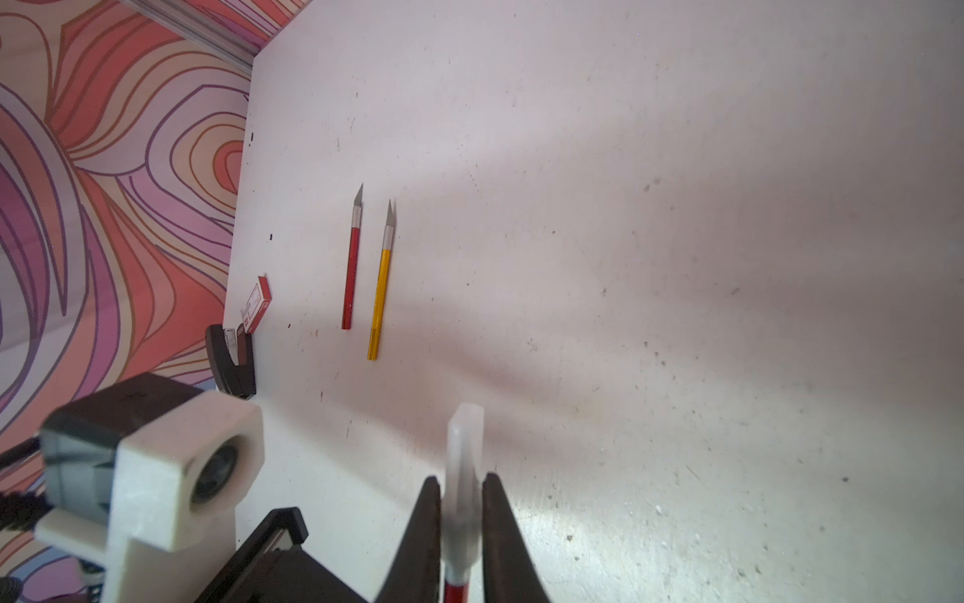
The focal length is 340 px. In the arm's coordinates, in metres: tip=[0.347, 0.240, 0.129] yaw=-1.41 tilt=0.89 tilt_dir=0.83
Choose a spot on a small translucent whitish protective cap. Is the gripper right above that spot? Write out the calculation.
Small translucent whitish protective cap: at (463, 466)
Going straight down, the gripper lands at: (595, 434)
Gap right in the picture ≈ 0.007 m (measured in the arm's xy plane; from this camera angle, the point appears left of the landing spot)
Gap up in the picture ≈ 0.010 m (measured in the arm's xy plane; from this camera angle, the point appears below the landing spot)
Picture right, in the arm's axes = (cos(yaw), sin(yaw)) = (cos(-1.41), sin(-1.41)) = (0.160, -0.987)
Picture up, in the arm's axes = (-sin(yaw), cos(yaw)) = (0.987, 0.160)
Move = gap right × picture right + gap up × picture up = 0.007 × (0.160, -0.987) + 0.010 × (0.987, 0.160) = (0.011, -0.005) m
Goal = tip + move = (0.347, 0.240) + (0.011, -0.005) = (0.358, 0.235) m
Distance to move = √(0.011² + (-0.005)²) = 0.012 m
Lined up (within 0.02 m)? 0.012 < 0.02, so yes
